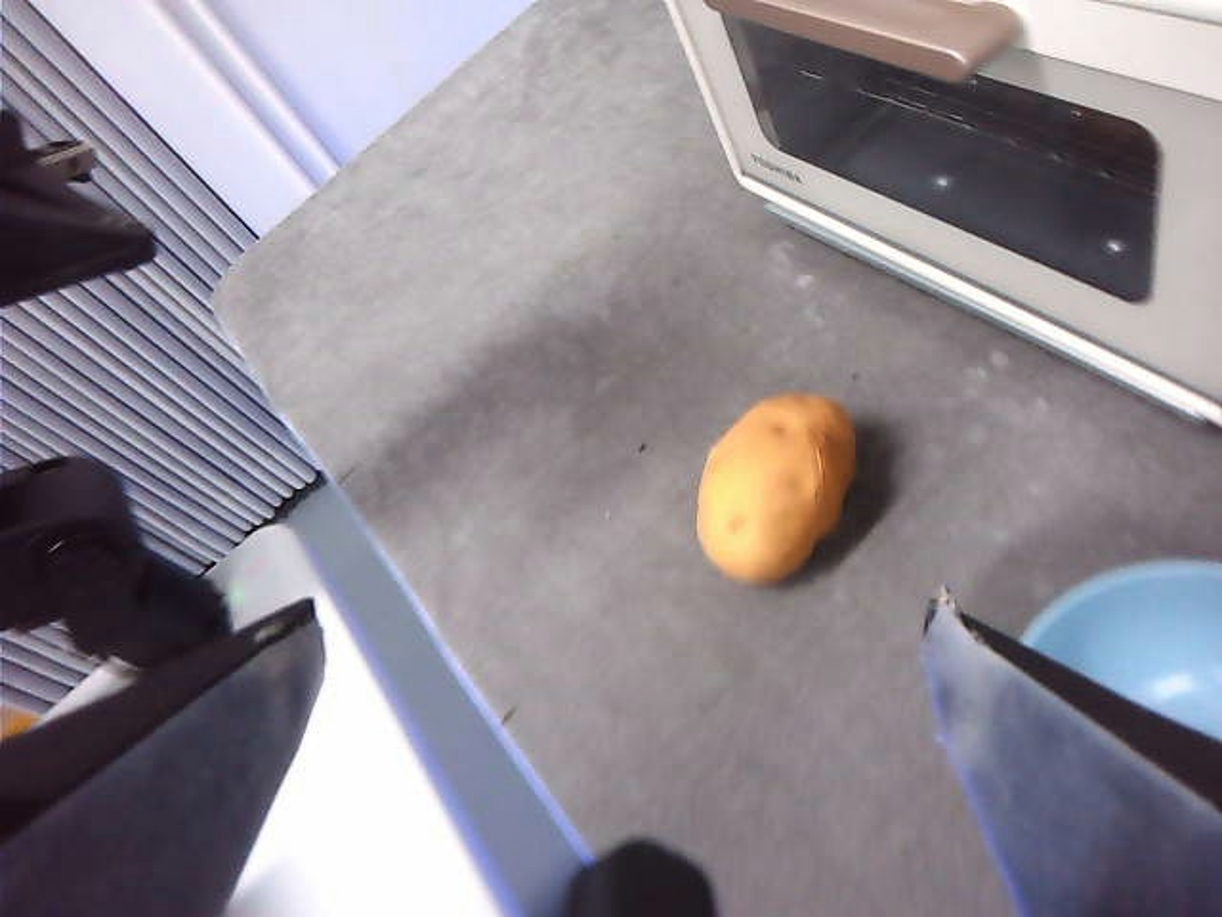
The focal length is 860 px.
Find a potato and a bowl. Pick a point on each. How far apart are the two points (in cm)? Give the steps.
Potato: at (776, 486), depth ≈ 37.9 cm
Bowl: at (1146, 640), depth ≈ 31.7 cm
Offset in the image plane ≈ 13.6 cm
Depth offset = 37.9 - 31.7 = 6.2 cm
Distance = √(offset in the image plane² + depth offset²) = √(13.6² + 6.2²) = 14.9 cm
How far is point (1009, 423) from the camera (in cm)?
40.7
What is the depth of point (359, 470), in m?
0.572
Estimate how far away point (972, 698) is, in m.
0.117
